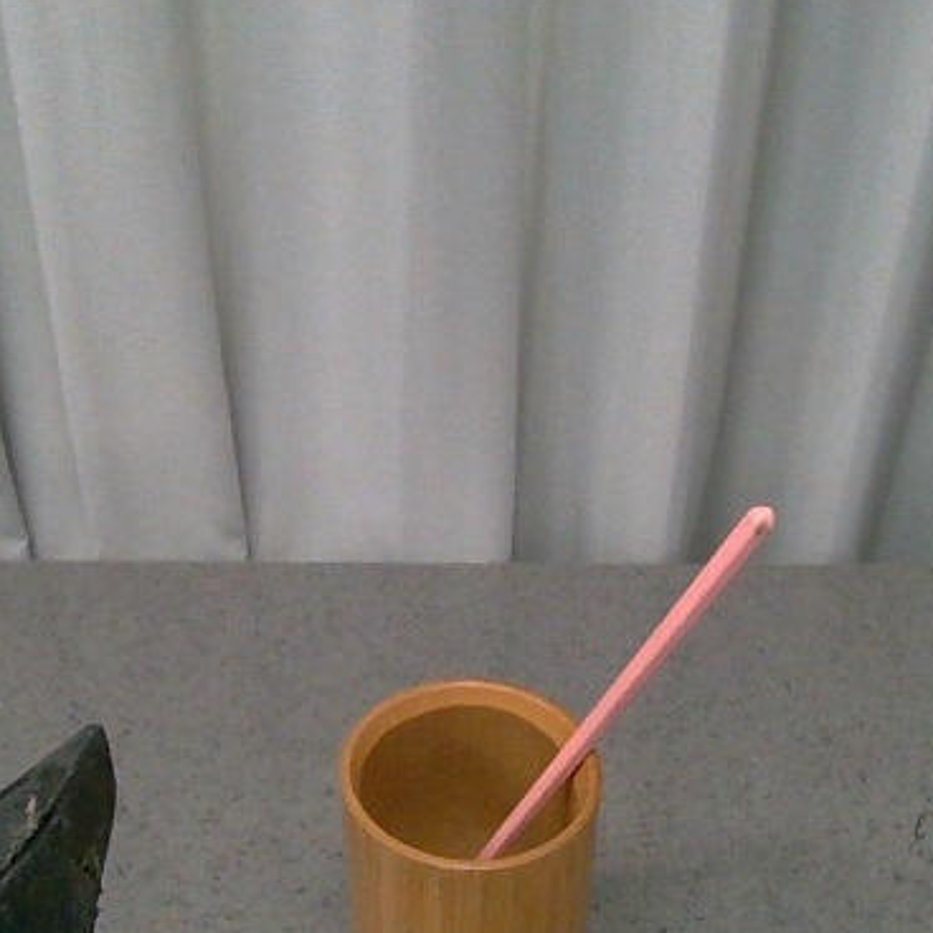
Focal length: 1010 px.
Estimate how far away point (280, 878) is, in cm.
43.1
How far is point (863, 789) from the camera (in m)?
0.476
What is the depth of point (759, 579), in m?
0.634
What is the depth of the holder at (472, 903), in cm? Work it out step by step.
Real span ~ 7.1 cm
Edges: (353, 898), (589, 898)
Apparent span = 589 - 353 = 236 px
Distance = focal length * real span / apparent span = 1010 * 7.1 / 236 = 30.4 cm
